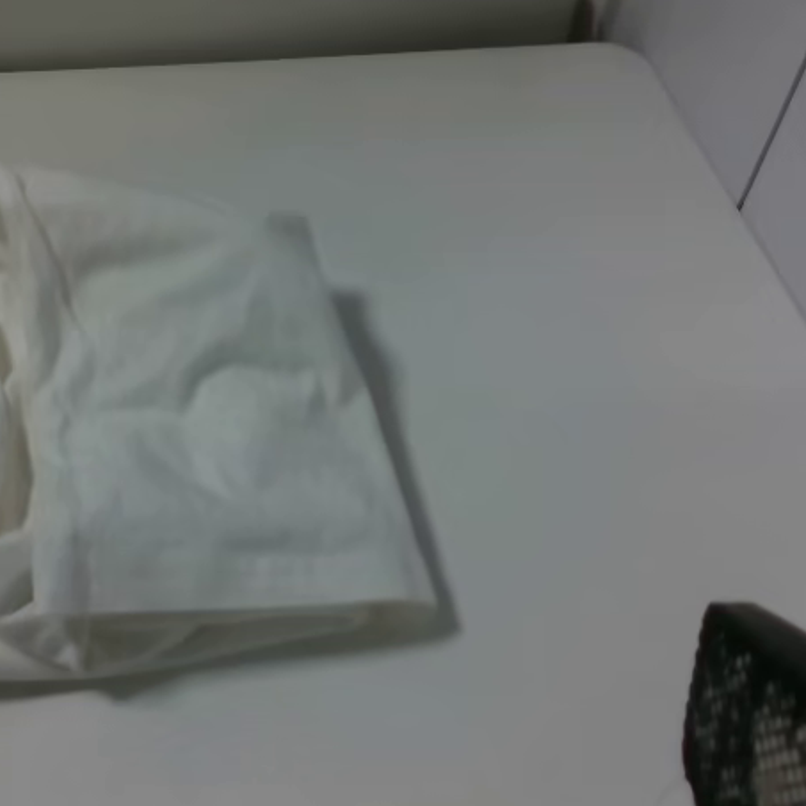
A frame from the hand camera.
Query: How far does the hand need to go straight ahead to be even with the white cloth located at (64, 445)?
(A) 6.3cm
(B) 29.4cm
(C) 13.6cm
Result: (B)
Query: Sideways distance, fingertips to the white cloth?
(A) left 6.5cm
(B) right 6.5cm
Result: (A)
